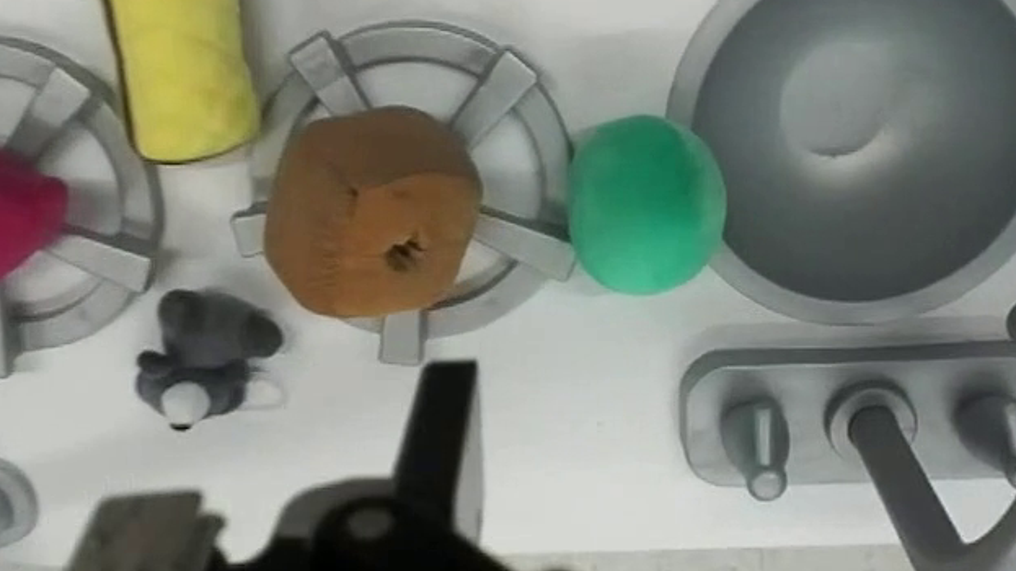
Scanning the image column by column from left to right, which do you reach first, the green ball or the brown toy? the brown toy
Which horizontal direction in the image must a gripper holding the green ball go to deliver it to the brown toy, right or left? left
